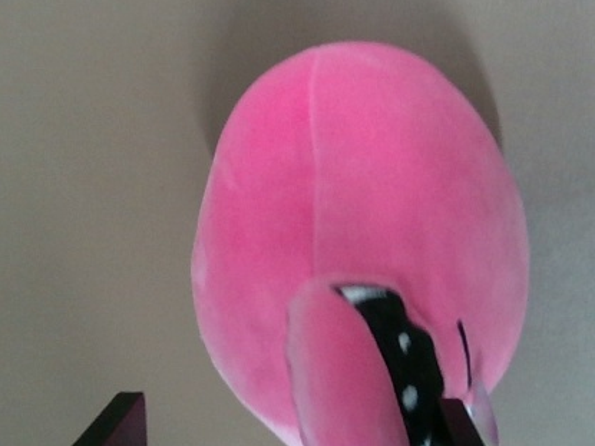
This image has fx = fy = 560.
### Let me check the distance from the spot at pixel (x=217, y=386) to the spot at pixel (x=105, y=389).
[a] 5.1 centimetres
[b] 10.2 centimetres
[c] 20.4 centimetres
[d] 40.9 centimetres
b

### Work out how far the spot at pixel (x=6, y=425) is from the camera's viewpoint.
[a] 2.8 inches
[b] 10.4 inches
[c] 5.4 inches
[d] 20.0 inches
d

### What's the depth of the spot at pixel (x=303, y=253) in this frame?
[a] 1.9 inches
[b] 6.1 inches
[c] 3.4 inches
b

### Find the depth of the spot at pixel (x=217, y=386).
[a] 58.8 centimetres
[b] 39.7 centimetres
b

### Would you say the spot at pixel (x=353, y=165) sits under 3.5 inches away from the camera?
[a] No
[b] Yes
a

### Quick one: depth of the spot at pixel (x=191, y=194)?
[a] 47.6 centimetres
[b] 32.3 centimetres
b

